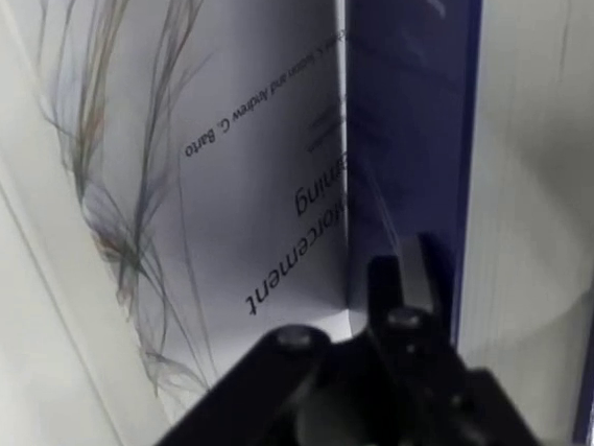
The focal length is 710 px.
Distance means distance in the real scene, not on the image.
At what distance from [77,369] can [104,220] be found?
8.6cm

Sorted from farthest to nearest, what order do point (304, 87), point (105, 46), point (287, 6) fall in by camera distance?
point (304, 87) → point (287, 6) → point (105, 46)

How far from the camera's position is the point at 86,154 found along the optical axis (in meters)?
0.197

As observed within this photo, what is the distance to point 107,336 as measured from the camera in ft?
0.795

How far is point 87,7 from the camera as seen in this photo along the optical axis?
0.187m

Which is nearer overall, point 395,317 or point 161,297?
point 395,317

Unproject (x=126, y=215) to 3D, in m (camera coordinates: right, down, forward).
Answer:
(-0.049, -0.002, 0.215)

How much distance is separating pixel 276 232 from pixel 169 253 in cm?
6.1

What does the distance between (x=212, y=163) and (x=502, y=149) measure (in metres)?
0.130

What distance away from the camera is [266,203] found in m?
0.276

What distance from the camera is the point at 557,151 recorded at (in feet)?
0.428

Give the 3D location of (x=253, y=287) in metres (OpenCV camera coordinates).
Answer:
(-0.016, 0.025, 0.280)

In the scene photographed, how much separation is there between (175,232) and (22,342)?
6.3 centimetres

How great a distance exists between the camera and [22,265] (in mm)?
238

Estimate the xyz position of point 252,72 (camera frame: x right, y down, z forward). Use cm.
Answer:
(-1.5, -5.3, 25.1)

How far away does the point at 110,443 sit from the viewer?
11.63 inches

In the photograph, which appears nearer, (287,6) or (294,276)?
(287,6)

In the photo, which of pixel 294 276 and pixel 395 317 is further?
pixel 294 276

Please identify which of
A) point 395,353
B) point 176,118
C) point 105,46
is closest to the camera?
point 395,353

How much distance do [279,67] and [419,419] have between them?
0.187m

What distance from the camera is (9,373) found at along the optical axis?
0.245 m

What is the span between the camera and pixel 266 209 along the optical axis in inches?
10.90

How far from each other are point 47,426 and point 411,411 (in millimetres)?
198
